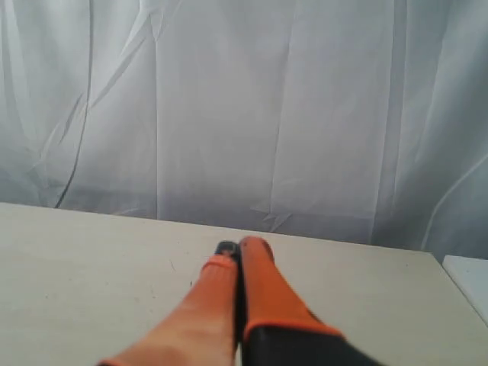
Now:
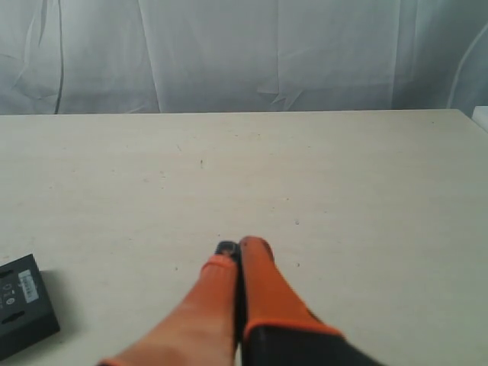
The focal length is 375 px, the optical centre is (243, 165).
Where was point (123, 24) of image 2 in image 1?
[139, 137]
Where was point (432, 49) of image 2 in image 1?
[409, 195]
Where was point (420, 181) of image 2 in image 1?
[390, 336]
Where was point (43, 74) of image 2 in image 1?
[55, 168]
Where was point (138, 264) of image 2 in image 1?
out of view
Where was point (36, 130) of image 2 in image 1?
[39, 225]
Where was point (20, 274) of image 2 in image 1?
out of view
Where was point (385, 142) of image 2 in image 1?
[362, 284]
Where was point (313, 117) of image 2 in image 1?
[298, 245]
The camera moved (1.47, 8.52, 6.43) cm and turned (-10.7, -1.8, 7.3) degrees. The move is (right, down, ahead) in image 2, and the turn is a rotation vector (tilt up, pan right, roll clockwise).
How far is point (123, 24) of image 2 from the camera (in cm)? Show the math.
Same point in image 1: (139, 137)
Lens distortion: small
With the camera's turn undone = (139, 137) rotated by (10.7, 1.8, -7.3) degrees = (142, 79)
Disparity in y = 79 − 24 = 55 px
Pixels from centre = 79 − 165 = -86 px
Depth = (focal length × move down − pixels from centre × move ahead) / disparity = (375 × 8.52 − (-86) × 6.43) / 55 = (3195 − (-552.98)) / 55 = 3747.98 / 55 = 68.1 cm
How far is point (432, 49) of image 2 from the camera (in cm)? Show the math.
Same point in image 1: (409, 195)
Lens distortion: small
With the camera's turn undone = (409, 195) rotated by (10.7, 1.8, -7.3) degrees = (423, 102)
Disparity in y = 102 − 49 = 53 px
Pixels from centre = 102 − 165 = -63 px
Depth = (focal length × move down − pixels from centre × move ahead) / disparity = (375 × 8.52 − (-63) × 6.43) / 53 = (3195 − (-405.09)) / 53 = 3600.09 / 53 = 67.9 cm
